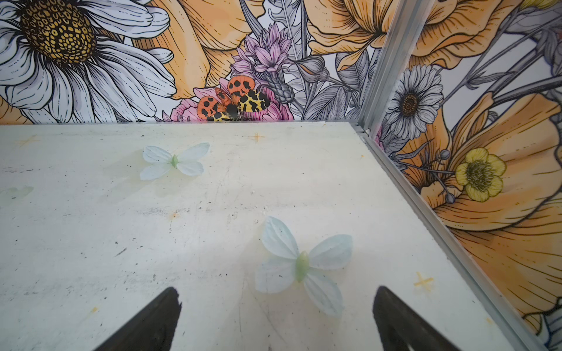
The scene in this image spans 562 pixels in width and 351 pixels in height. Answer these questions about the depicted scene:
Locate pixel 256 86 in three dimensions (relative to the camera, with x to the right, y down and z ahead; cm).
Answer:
(-4.1, -18.7, 40.6)

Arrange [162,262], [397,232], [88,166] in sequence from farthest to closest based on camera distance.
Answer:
[88,166] > [397,232] > [162,262]

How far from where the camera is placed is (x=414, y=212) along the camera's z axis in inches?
10.22

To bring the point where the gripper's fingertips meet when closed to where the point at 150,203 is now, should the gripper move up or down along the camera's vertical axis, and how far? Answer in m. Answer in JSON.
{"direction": "up", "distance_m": 0.028}

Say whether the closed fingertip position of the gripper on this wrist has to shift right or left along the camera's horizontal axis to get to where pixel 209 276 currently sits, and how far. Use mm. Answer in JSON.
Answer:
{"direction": "left", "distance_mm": 65}

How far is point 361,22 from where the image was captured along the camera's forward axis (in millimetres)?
356

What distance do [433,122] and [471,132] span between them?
0.06 meters

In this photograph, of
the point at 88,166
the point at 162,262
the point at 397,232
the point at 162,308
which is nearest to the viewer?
the point at 162,308

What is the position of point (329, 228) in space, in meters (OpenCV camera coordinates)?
(0.064, 0.050, 0.235)

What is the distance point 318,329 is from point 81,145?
0.42 metres

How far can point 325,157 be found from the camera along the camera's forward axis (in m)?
0.33

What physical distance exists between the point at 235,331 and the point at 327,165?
24.3 cm

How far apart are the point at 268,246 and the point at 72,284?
182 mm

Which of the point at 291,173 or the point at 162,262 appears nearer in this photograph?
the point at 162,262

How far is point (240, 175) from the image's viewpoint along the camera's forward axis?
29.2 cm

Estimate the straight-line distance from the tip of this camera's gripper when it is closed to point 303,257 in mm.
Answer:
119

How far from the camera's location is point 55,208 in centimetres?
23.4

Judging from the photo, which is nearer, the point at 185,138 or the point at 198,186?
the point at 198,186

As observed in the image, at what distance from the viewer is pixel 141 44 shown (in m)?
0.33

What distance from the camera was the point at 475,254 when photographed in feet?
0.89

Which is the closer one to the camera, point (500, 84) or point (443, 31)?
point (500, 84)

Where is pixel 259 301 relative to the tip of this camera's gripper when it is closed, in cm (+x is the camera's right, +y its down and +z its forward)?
(-1.5, 4.9, 8.2)

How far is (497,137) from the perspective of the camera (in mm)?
244

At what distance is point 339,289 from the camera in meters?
0.19

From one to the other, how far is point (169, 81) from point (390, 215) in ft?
1.43

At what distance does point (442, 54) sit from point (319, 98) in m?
0.21

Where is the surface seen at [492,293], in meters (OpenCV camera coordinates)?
(0.217, 0.102, 0.196)
